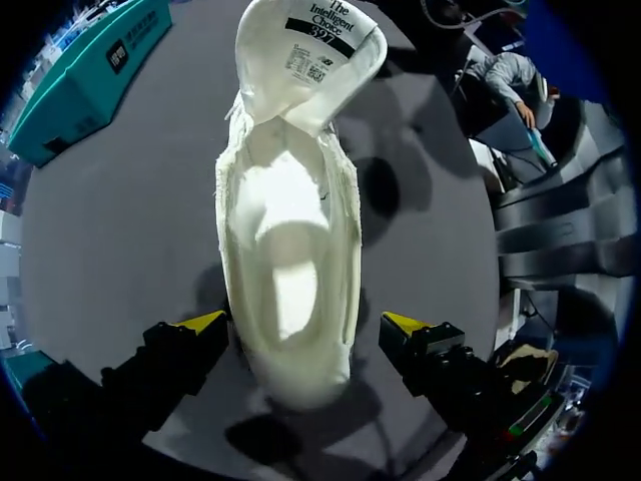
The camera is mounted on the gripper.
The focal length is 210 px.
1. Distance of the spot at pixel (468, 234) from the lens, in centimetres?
Approximately 24.6 centimetres
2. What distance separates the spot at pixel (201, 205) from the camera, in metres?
Approximately 0.189 metres
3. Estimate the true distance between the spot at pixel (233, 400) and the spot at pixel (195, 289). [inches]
Approximately 5.0 inches
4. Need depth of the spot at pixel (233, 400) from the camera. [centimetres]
Approximately 16.6 centimetres
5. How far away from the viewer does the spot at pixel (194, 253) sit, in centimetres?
Approximately 18.2 centimetres
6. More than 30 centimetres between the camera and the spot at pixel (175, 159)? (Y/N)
N
